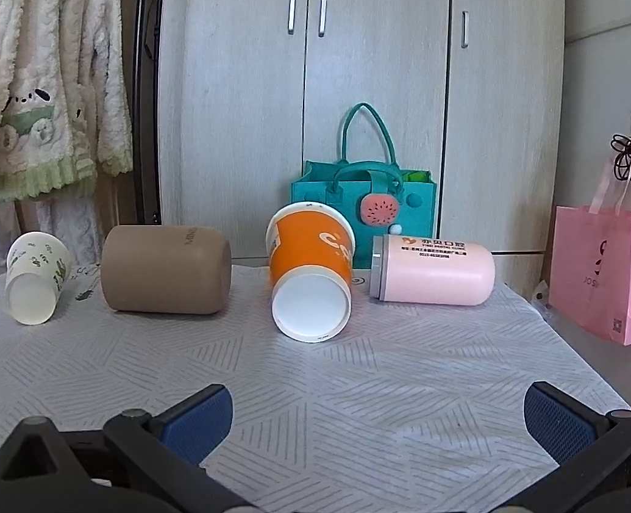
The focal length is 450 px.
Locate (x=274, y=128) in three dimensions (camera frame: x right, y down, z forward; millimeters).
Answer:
(-100, -295, 1021)

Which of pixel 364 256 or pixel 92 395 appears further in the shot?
pixel 364 256

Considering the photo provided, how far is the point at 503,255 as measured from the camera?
1167mm

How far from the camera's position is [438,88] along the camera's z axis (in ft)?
3.35

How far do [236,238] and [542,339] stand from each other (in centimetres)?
84.7

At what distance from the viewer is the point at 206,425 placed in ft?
0.35

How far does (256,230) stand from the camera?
3.572 ft

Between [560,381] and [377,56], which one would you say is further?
[377,56]

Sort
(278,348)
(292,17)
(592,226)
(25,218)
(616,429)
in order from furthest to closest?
(25,218) → (292,17) → (592,226) → (278,348) → (616,429)

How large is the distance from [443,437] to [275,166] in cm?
89.1

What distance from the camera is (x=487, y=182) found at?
43.30 inches

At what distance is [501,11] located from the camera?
0.97 m

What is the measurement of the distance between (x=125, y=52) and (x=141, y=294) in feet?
2.93

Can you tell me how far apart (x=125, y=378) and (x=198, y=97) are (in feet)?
2.78

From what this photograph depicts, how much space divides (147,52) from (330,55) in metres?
0.58

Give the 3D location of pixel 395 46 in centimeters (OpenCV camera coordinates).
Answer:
(17.7, -50.0, 98.4)

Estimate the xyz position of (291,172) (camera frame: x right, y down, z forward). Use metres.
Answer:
(-0.058, -0.196, 1.056)

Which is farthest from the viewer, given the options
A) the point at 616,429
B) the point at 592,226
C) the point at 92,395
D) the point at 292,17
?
the point at 292,17

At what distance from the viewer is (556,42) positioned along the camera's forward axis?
1.00 m

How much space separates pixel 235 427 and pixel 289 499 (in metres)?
0.06

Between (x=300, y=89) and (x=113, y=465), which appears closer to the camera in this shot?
(x=113, y=465)

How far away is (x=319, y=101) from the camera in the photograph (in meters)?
1.01

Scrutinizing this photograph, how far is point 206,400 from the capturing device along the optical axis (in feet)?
0.36
